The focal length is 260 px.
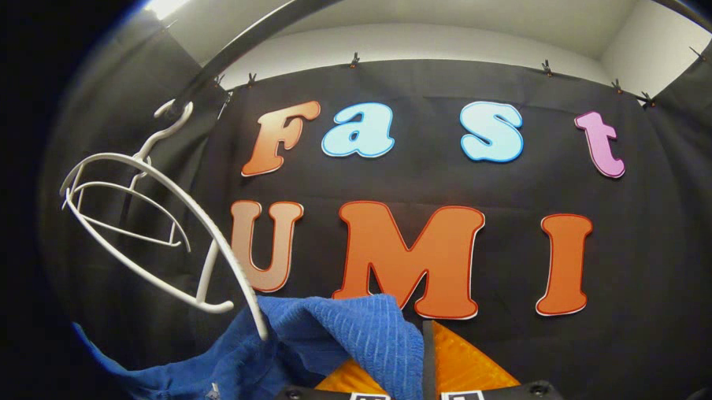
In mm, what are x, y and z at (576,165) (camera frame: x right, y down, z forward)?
(639, -131, 529)

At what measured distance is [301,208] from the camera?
69.6 cm

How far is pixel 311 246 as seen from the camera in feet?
2.144

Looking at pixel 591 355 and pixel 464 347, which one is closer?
pixel 464 347

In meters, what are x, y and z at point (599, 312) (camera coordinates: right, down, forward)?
(0.632, 0.346, 0.369)

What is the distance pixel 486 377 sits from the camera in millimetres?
63

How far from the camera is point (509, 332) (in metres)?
0.443

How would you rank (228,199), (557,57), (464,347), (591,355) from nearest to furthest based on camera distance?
(464,347), (591,355), (228,199), (557,57)

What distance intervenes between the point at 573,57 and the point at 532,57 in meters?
0.470

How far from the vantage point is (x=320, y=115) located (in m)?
0.811

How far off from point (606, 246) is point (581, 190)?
204 millimetres

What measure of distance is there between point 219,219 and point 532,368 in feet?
3.487

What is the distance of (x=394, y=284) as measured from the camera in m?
0.562

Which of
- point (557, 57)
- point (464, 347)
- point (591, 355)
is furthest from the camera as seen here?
point (557, 57)

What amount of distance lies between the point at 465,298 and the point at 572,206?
0.416 meters

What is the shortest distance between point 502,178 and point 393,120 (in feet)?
1.219

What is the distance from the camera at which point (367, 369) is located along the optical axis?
80mm

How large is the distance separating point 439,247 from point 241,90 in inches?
46.33

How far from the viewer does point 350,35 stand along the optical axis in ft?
4.886

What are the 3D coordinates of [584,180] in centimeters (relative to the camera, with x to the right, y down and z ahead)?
(64.8, -7.8, 50.9)

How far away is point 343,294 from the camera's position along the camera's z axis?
0.587m

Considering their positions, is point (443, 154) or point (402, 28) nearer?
point (443, 154)

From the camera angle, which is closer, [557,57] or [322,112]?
[322,112]
